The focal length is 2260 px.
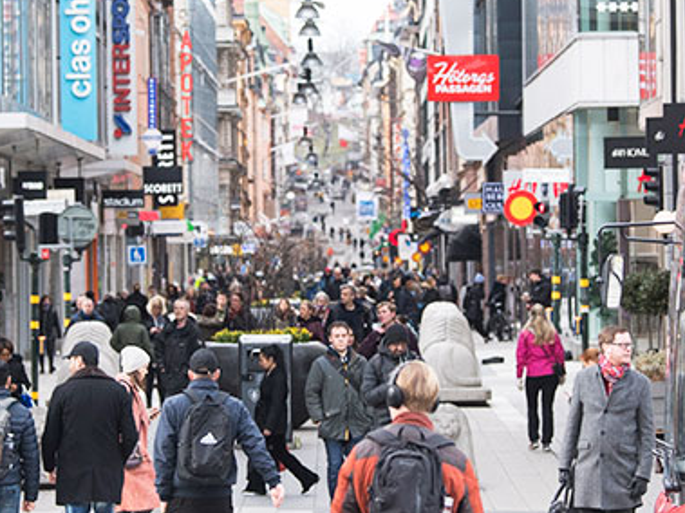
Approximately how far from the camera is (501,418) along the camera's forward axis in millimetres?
31728

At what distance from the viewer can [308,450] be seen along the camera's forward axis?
27.0 meters

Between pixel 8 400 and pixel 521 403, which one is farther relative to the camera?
pixel 521 403

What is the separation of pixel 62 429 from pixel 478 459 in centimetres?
1130

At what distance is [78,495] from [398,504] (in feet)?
23.5

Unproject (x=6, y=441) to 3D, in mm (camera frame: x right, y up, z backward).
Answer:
(-2197, -1212, -14797)

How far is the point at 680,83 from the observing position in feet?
110

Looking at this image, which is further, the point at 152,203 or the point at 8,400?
the point at 152,203

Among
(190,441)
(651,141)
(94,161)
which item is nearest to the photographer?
(190,441)

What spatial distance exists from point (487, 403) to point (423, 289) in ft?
47.1

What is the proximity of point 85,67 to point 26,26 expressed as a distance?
538 cm

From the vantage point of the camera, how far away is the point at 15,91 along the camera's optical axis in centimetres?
4786

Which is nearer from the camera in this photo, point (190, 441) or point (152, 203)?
point (190, 441)

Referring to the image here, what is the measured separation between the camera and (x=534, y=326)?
25980 millimetres

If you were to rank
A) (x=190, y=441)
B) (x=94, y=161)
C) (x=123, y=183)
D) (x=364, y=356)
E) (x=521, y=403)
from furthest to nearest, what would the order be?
(x=123, y=183) → (x=94, y=161) → (x=521, y=403) → (x=364, y=356) → (x=190, y=441)

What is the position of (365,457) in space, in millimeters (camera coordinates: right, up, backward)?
(83, -715, -7994)

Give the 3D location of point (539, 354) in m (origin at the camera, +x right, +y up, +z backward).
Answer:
(2.24, -1.12, -25.58)

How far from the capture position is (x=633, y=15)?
4970 centimetres

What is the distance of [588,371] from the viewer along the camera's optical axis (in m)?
13.7

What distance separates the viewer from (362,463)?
7994 mm

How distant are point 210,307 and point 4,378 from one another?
17.1 m

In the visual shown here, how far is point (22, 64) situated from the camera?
49004mm

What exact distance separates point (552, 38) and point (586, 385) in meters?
42.3
